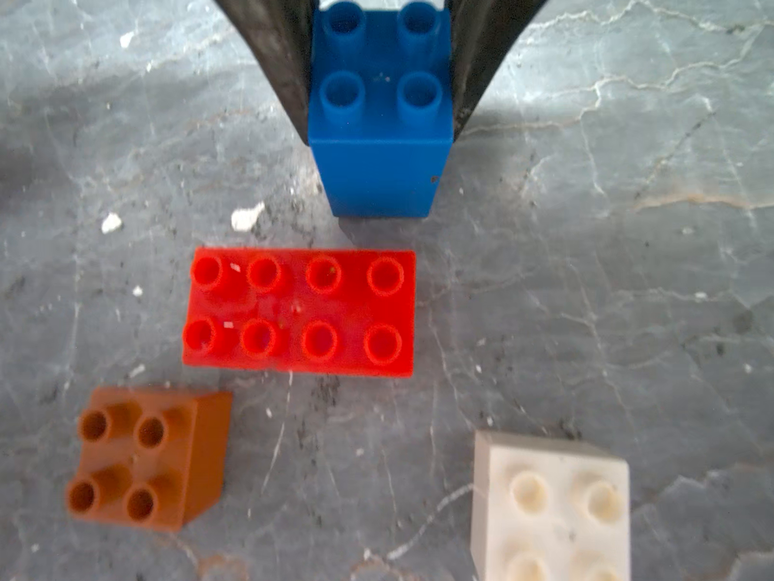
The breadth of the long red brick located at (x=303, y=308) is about 3.1 cm.
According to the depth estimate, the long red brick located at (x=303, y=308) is 8.7 cm from the camera.
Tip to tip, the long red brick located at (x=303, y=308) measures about 6.3 cm.
